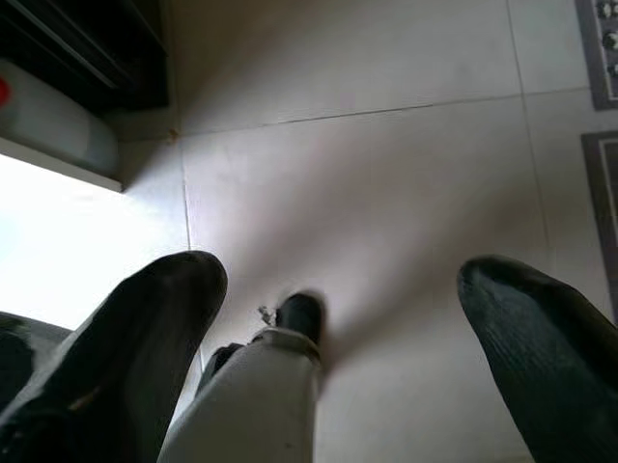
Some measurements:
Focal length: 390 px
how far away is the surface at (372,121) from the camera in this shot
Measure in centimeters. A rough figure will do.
Looks like 66 cm.

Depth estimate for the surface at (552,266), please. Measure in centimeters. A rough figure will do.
Maybe 65 cm.

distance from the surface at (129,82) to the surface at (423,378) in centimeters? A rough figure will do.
Estimated: 65 cm.

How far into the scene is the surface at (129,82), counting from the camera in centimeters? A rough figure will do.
57 cm.

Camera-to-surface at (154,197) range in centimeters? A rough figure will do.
Looks like 67 cm.

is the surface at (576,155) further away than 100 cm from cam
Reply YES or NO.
NO.

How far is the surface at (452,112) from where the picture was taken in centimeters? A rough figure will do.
Looks like 66 cm.

